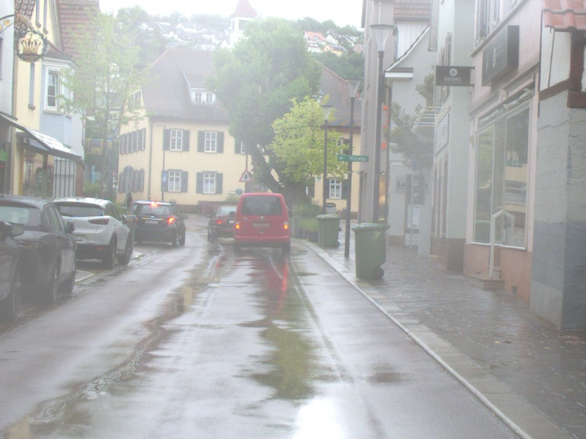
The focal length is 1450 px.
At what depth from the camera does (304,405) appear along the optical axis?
10920 millimetres

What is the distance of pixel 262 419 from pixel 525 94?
1473cm

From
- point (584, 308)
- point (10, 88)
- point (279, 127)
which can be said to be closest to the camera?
point (584, 308)

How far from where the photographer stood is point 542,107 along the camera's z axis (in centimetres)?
2122

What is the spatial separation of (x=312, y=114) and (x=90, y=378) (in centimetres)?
5153

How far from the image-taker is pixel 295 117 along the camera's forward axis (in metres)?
63.7

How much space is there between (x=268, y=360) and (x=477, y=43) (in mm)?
21021

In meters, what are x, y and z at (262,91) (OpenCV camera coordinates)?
(-1.49, -6.12, 69.64)

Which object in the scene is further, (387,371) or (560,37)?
(560,37)

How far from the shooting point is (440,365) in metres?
13.4

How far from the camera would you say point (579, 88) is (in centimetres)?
1755

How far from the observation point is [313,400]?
1116 cm

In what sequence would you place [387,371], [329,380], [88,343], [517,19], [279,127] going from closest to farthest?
[329,380]
[387,371]
[88,343]
[517,19]
[279,127]

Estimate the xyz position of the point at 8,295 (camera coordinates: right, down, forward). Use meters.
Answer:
(-3.29, 0.88, 16.78)

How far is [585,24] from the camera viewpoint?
56.1 ft

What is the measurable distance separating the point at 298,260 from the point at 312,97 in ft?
87.4

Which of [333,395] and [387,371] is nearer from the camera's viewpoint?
[333,395]

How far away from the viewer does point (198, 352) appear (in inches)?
589

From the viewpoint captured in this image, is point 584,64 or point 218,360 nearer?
point 218,360

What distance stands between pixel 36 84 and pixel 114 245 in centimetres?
1733

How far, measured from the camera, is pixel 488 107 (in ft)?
95.0

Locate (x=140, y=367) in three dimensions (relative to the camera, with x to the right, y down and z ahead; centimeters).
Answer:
(-141, 135, 1336)

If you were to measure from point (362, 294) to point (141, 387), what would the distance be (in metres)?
12.2
